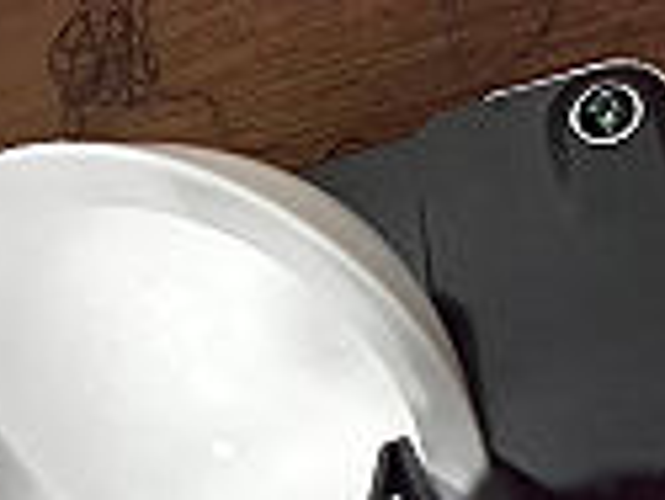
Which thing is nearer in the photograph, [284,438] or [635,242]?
[284,438]

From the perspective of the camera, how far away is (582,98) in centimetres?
40.3

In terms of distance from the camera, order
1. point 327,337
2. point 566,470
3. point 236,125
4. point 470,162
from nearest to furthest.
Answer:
point 327,337, point 566,470, point 470,162, point 236,125

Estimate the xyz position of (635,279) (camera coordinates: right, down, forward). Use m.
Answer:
(0.240, 0.023, 0.366)

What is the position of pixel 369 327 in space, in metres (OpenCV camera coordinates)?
(0.009, 0.019, 0.117)

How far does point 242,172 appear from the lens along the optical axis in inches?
4.58

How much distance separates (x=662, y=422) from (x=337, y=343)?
32.0 centimetres

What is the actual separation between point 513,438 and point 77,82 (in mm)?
989

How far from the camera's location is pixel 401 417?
14.2 cm

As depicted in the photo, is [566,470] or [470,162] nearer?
[566,470]

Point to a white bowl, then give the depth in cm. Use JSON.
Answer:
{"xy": [167, 332], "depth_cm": 16.0}

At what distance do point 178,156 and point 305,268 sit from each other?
1.54 inches

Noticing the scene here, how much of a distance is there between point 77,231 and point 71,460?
0.286 ft

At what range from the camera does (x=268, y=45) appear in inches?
31.42

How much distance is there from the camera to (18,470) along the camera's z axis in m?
0.175

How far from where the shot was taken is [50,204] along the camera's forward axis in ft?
0.430

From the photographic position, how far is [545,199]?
0.412m

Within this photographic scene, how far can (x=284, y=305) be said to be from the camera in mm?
142
